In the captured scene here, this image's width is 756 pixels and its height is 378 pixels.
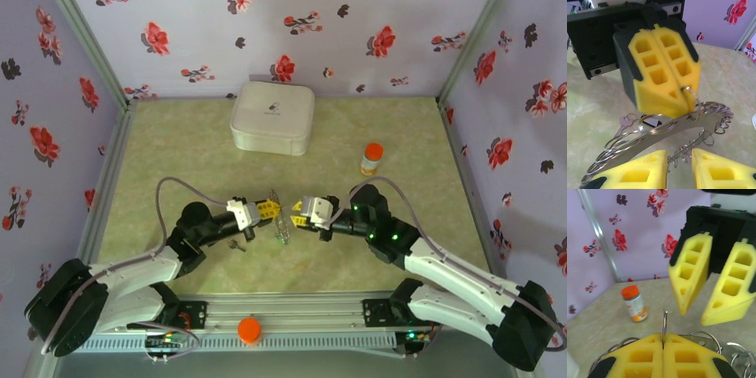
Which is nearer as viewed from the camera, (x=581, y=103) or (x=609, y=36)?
(x=609, y=36)

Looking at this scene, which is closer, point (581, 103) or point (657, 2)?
point (657, 2)

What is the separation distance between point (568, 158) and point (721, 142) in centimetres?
29.9

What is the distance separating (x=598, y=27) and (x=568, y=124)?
24.7cm

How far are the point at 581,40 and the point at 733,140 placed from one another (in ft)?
1.243

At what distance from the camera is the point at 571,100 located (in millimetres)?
349

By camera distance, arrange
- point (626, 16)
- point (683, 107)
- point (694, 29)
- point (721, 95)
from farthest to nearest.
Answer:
1. point (694, 29)
2. point (721, 95)
3. point (626, 16)
4. point (683, 107)

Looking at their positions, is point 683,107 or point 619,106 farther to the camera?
point 619,106

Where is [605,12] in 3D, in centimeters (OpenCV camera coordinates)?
(-3.9, -5.7, 12.0)

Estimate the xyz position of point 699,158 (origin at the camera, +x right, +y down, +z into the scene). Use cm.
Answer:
(1.8, 3.0, 7.7)

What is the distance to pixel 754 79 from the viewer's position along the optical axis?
62.2 centimetres

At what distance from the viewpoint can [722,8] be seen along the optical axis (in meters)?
0.687

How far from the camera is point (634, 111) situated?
1.216 ft

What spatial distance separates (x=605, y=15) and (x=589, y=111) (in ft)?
0.854

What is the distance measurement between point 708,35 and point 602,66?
72.4cm

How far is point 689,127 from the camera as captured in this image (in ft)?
0.389

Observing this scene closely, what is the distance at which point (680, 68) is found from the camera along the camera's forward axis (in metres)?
0.118

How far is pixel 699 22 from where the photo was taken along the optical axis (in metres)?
0.721

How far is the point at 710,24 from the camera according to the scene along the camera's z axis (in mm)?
735

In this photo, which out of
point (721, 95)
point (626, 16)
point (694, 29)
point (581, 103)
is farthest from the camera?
point (694, 29)

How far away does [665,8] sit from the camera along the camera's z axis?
146mm

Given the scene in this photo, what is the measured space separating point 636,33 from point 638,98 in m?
0.046

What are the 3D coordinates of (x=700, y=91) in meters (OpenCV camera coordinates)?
(0.114, -0.009, 0.481)
